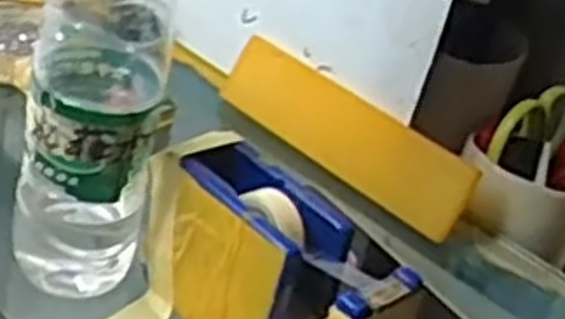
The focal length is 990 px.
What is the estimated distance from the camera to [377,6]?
2.044 ft

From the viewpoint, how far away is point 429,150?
626mm

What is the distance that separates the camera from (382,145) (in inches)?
25.21

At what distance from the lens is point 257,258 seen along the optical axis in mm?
448

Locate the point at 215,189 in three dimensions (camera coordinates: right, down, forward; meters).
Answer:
(-0.031, 0.014, 0.463)

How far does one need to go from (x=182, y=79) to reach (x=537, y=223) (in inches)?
10.49

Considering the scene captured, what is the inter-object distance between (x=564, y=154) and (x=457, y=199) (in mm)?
121

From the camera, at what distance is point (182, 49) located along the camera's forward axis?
74.4cm

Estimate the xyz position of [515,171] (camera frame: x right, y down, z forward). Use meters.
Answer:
(0.141, 0.007, 0.634)

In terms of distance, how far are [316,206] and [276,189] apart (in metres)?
0.021

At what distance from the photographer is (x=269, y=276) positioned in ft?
1.460

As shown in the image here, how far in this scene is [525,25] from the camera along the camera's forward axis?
2.400 feet

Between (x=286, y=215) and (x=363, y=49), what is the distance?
0.715 ft

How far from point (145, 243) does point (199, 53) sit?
0.271 meters

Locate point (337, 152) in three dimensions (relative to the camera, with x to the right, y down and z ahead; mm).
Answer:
(35, -5, 655)

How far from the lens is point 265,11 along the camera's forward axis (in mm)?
698

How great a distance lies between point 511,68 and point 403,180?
12.6cm

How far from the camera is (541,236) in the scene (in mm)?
636
